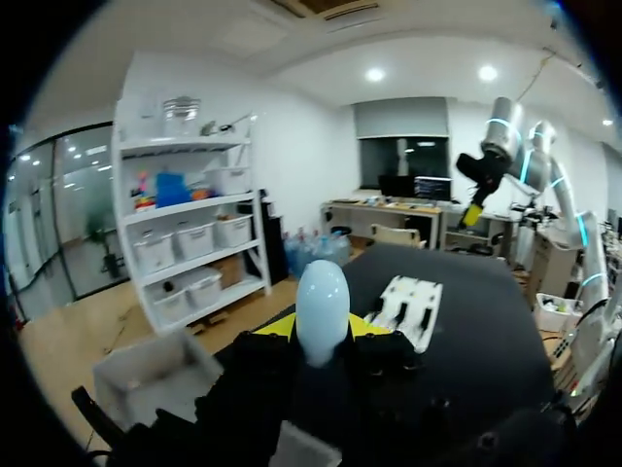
Prompt: Looking at the case, how wide is it? Reply in plain English.
Response: The estimated width of the case is 25 mm.

Prompt: Given the case and the board, return the one closer to the camera. Reply in plain English.
Response: Between the case and the board, the one closer to the camera is the case.

Prompt: how far the case @ (x=323, y=297) from the board @ (x=413, y=301)
Reply in plain English.
Response: The distance of the case from the board is about 487 mm.

